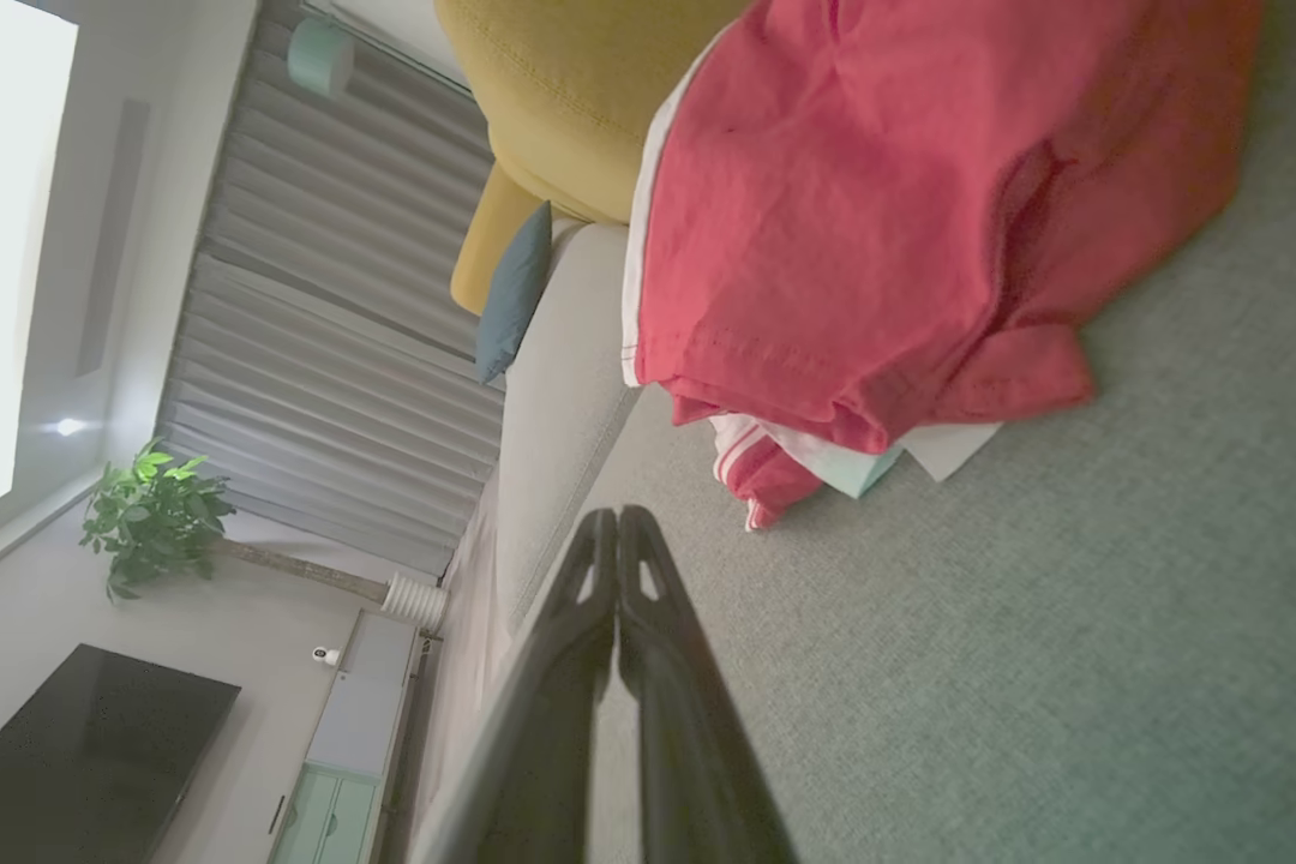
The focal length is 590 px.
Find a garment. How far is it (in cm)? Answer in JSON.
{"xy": [876, 240], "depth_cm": 16.4}
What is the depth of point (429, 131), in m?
3.34
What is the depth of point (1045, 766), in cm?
12.5
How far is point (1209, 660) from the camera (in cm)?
10.7
